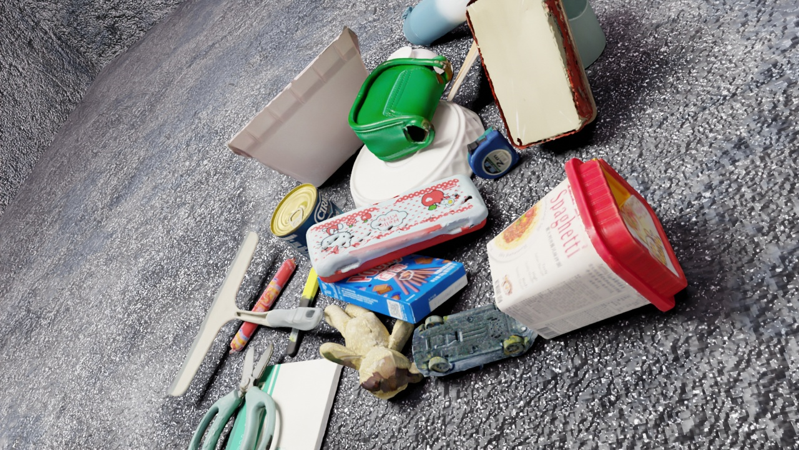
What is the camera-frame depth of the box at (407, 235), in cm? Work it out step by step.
Edges: (310, 259), (482, 197)
Real span parallel to the image plane ≈ 20.3 cm
Apparent span = sqrt((482 - 310)^2 + (259 - 197)^2) = 183 px
Focal length ≈ 570 px
Distance from the camera = focal length * real span / apparent span = 570 * 20.3 / 183 = 63.2 cm
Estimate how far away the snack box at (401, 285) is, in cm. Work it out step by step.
Edges: (330, 296), (461, 263)
Real span parallel to the image plane ≈ 14.9 cm
Apparent span = sqrt((461 - 330)^2 + (296 - 263)^2) = 135 px
Distance from the camera = focal length * real span / apparent span = 570 * 14.9 / 135 = 62.9 cm
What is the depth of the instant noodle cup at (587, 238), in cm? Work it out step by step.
Edges: (642, 196), (521, 323)
Real span parallel to the image plane ≈ 14.6 cm
Apparent span = sqrt((642 - 521)^2 + (323 - 196)^2) = 175 px
Distance from the camera = focal length * real span / apparent span = 570 * 14.6 / 175 = 47.6 cm
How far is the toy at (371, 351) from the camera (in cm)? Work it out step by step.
Edges: (324, 308), (422, 378)
Real span parallel to the image plane ≈ 12.6 cm
Apparent span = sqrt((422 - 324)^2 + (378 - 308)^2) = 120 px
Distance from the camera = focal length * real span / apparent span = 570 * 12.6 / 120 = 59.9 cm
